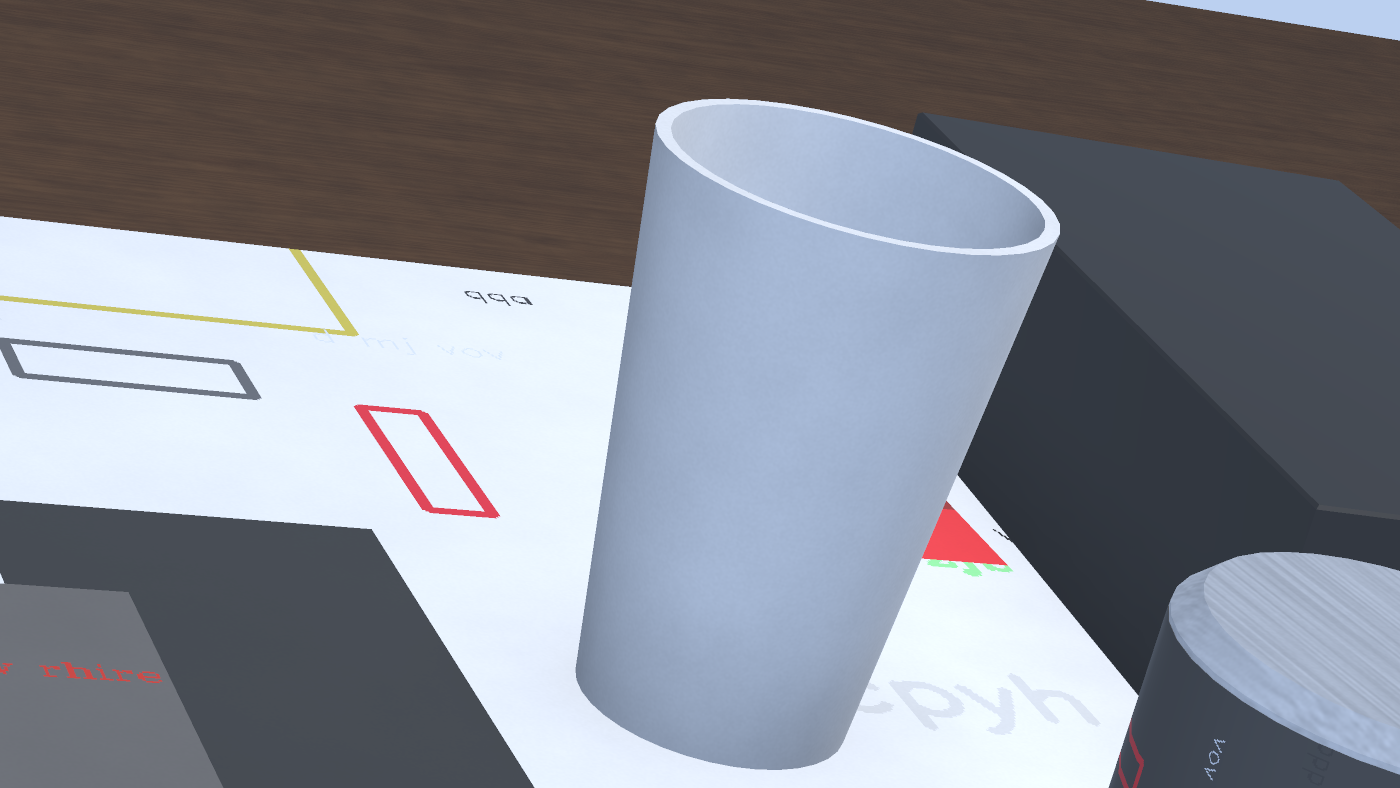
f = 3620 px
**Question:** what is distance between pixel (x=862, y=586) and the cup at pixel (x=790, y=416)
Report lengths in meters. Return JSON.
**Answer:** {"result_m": 0.042}

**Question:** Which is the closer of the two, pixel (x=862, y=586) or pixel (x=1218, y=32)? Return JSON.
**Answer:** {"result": "pixel (x=862, y=586)"}

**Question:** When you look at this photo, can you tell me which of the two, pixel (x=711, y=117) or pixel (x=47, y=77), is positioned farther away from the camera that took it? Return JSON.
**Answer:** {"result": "pixel (x=47, y=77)"}

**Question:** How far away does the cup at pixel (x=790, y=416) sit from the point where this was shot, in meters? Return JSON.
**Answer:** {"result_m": 0.673}

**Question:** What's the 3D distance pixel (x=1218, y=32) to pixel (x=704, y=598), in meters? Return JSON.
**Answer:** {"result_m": 5.194}

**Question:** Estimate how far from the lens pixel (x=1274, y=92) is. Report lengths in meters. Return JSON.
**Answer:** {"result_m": 5.488}

